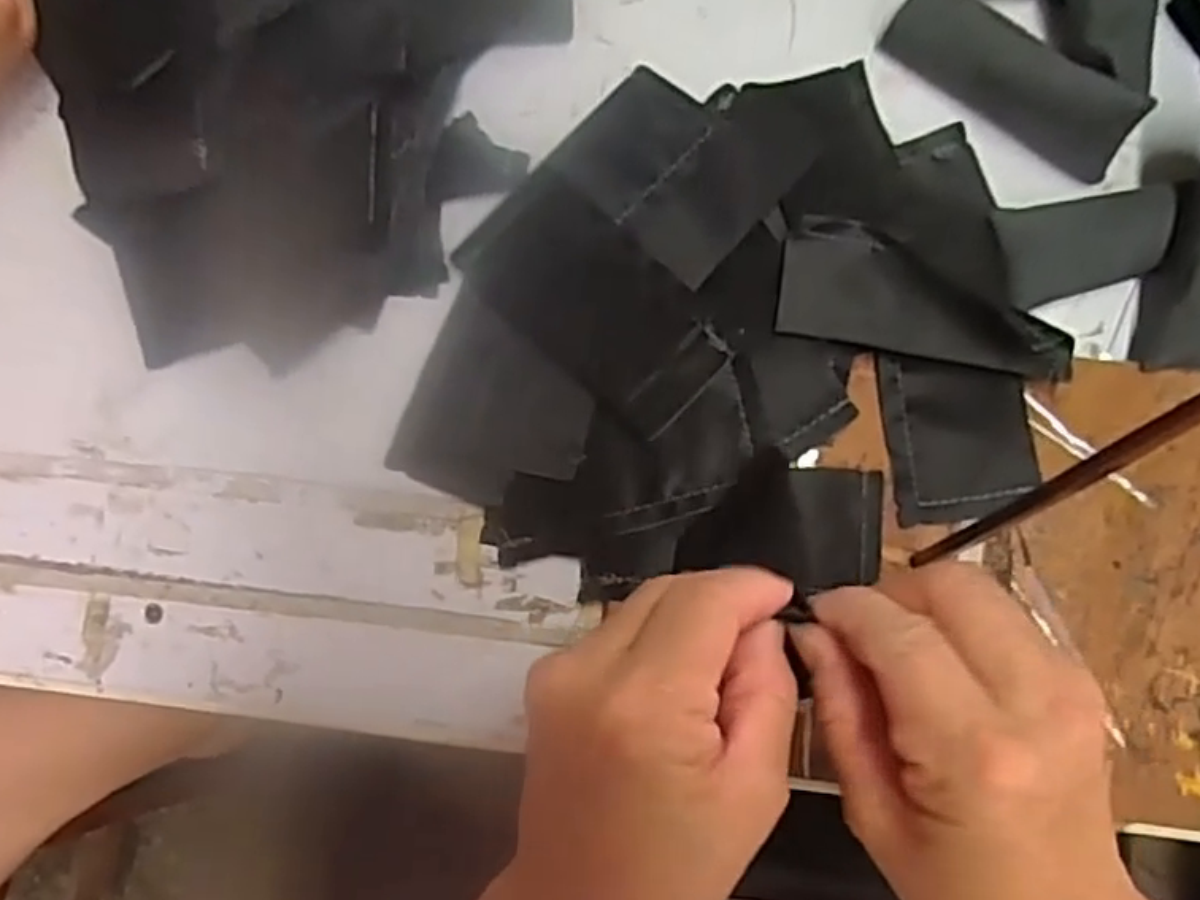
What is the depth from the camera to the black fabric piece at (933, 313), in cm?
36.5
